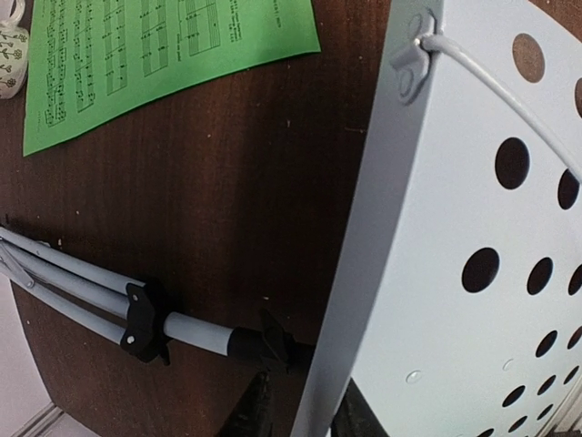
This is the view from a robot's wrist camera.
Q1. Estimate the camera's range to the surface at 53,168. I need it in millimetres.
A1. 238 mm

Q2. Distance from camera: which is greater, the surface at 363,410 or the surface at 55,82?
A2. The surface at 55,82

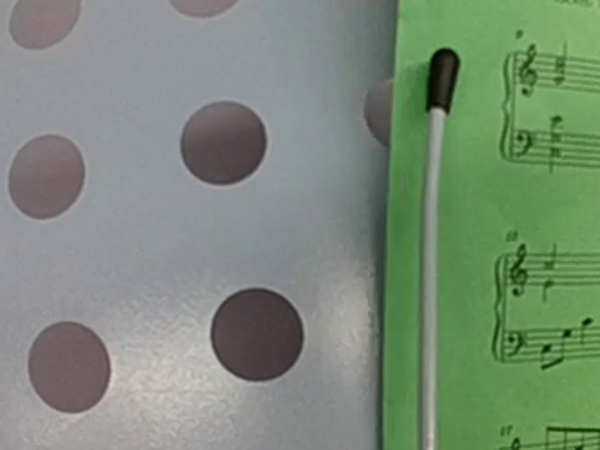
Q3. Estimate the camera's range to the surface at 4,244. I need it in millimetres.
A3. 128 mm

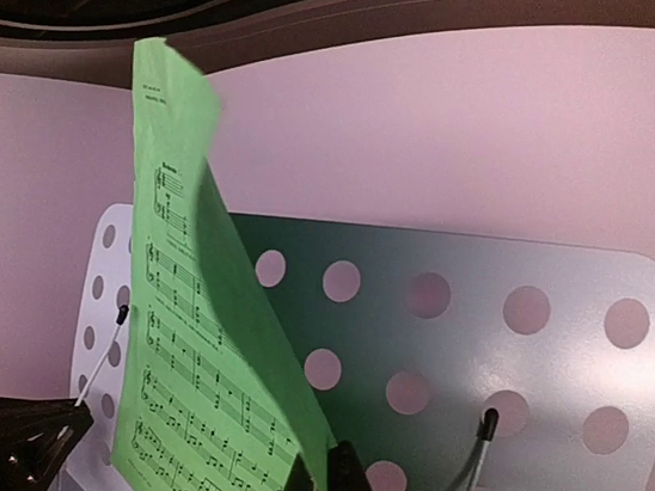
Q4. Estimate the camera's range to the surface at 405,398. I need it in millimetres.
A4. 164 mm

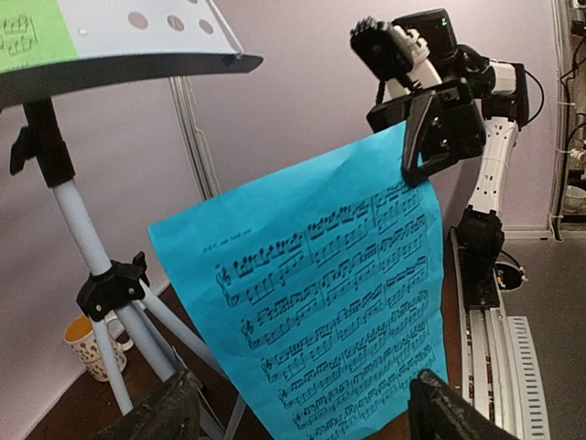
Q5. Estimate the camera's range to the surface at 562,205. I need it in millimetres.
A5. 585 mm

